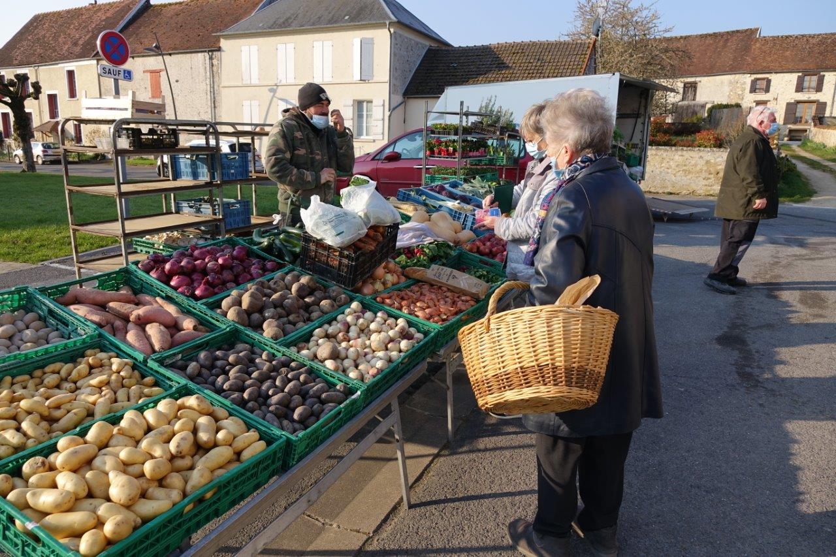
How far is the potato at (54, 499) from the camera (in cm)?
163.2
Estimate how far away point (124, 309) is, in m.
3.01
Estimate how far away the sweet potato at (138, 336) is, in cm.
271.5
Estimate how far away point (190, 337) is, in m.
2.83
